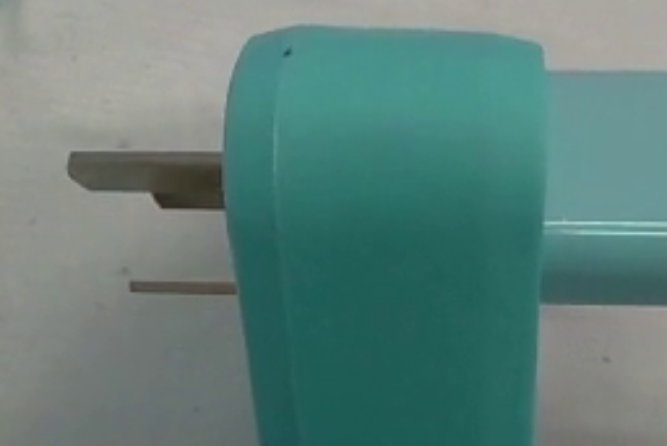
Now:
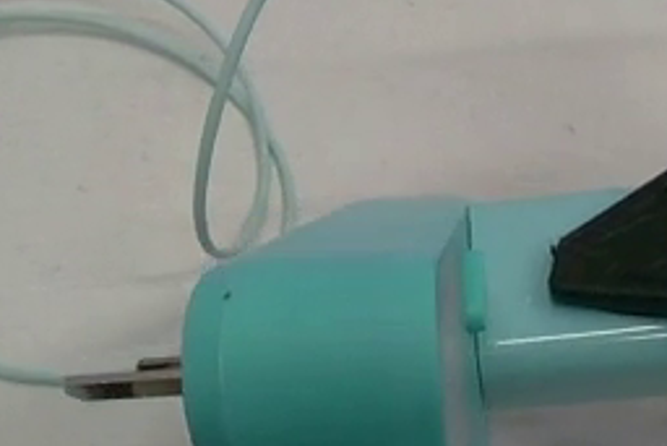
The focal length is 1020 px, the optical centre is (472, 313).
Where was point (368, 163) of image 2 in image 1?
hidden
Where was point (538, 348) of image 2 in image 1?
moved
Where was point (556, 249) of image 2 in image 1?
moved
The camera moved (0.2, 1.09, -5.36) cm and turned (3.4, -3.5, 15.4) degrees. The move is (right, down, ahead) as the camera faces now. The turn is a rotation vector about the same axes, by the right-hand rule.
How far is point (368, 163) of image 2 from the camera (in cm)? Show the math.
In image 1: hidden, so can't triangulate
Estimated depth ~ 32.9 cm
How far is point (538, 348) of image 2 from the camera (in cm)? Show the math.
In image 1: it moved, so can't triangulate
Estimated depth ~ 19.0 cm
